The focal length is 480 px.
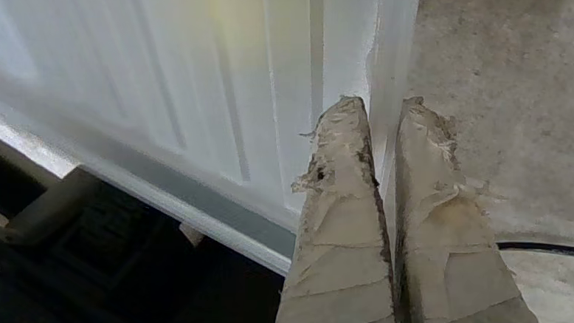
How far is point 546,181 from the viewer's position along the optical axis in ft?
0.78

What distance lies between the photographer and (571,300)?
306 millimetres

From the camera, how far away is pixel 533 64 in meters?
0.19

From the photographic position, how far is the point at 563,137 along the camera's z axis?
0.684 feet

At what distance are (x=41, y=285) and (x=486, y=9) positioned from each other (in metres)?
0.42

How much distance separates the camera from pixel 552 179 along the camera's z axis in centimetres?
23.3

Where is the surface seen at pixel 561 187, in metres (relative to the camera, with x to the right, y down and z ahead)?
(0.143, 0.014, 0.234)

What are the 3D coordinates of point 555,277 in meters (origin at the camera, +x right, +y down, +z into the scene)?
(0.177, 0.077, 0.296)

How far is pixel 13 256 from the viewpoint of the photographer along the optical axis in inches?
17.93

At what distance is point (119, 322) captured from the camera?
420 millimetres

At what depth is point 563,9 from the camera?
16.5 cm

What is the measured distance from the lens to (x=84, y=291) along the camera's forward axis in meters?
0.43

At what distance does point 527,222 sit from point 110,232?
0.37m

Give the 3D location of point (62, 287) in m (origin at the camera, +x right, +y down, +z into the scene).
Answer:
(-0.193, 0.109, 0.439)
